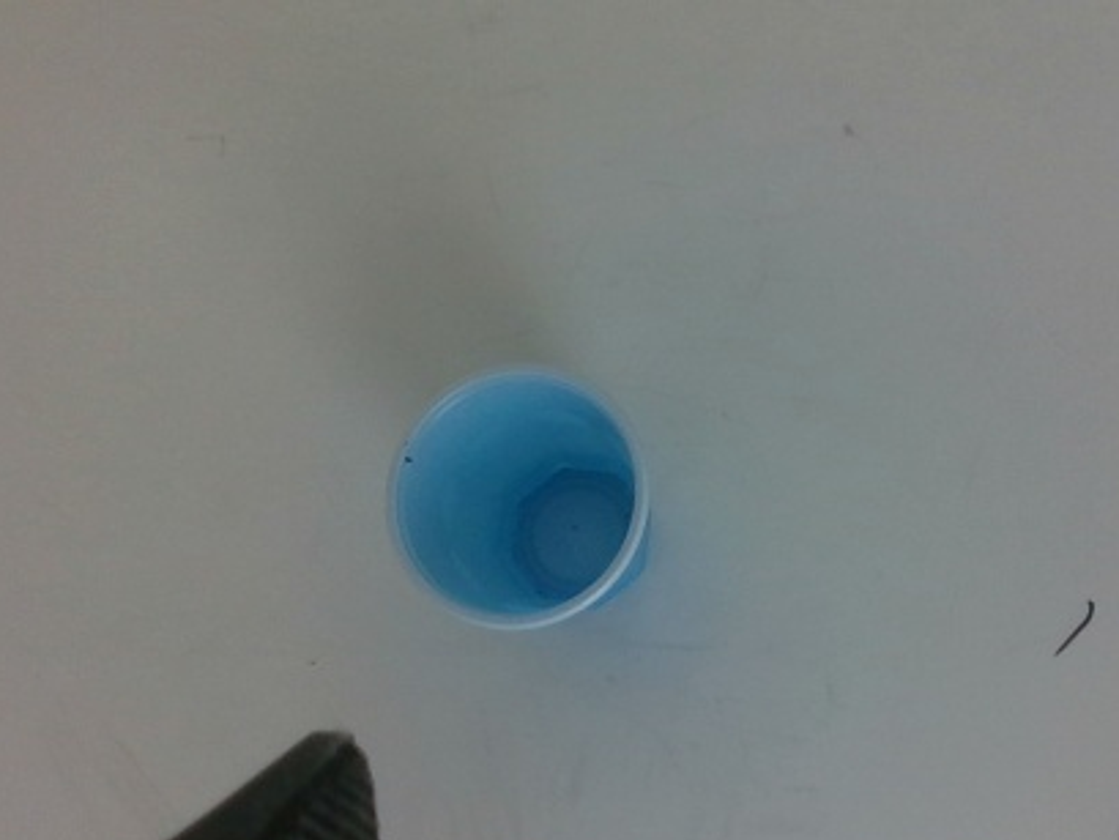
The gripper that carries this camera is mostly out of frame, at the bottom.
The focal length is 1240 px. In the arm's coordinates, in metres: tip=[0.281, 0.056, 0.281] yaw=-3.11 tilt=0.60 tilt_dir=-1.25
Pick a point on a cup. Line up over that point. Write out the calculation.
Cup: at (523, 499)
Going straight down, the gripper lands at: (877, 787)
Error right in the image ≈ -0.112 m
Error up in the image ≈ 0.091 m
Image right, in the arm's axes = (cos(yaw), sin(yaw)) = (cos(-3.11), sin(-3.11)) = (-1.000, -0.032)
Image up, in the arm's axes = (-sin(yaw), cos(yaw)) = (0.032, -1.000)
Move = error right × image right + error up × image up = -0.112 × (-1.000, -0.032) + 0.091 × (0.032, -1.000) = (0.115, -0.087) m
Goal = tip + move = (0.281, 0.056) + (0.115, -0.087) = (0.396, -0.031) m
Distance to move = √(0.115² + (-0.087)²) = 0.144 m
Lined up already (within 0.02 m)? 0.144 ≥ 0.02, so no
